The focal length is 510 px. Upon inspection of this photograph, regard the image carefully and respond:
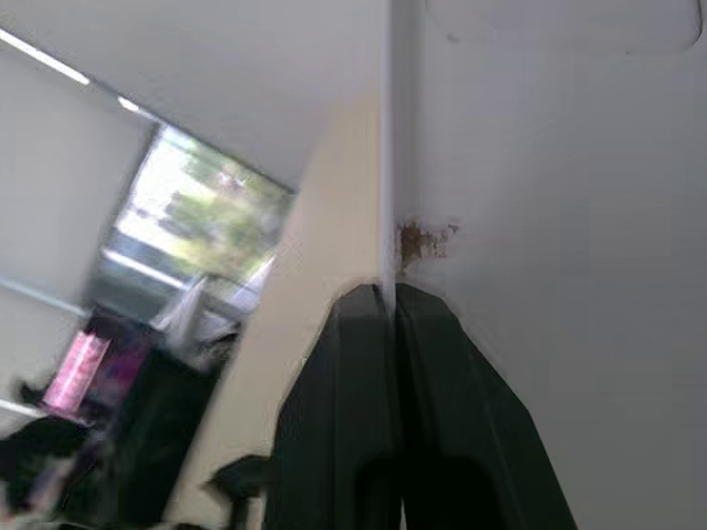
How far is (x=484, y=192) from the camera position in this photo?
109 millimetres

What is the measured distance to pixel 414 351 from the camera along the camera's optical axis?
0.071m

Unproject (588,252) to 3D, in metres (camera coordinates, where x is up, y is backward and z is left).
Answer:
(0.003, -0.111, -0.051)

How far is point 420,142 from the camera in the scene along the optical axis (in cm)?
11.0

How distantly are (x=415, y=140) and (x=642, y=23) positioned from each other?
7.0cm

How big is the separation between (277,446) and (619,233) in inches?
3.55

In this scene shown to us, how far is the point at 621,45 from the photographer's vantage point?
0.125 metres

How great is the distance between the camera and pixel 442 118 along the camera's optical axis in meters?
0.113

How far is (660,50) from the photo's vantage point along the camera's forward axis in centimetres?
12.7

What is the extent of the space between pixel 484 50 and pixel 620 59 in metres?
0.034

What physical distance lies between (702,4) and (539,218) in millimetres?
80

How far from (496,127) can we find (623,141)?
0.104 feet

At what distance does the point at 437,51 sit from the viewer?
0.117 meters

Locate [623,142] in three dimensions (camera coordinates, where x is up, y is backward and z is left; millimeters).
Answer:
(29, -120, -63)

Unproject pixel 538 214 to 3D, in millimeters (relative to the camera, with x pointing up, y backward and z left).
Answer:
(11, -110, -40)

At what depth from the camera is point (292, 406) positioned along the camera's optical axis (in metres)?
0.066

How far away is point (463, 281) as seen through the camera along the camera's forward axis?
0.104 m

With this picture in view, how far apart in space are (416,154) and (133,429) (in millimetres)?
847
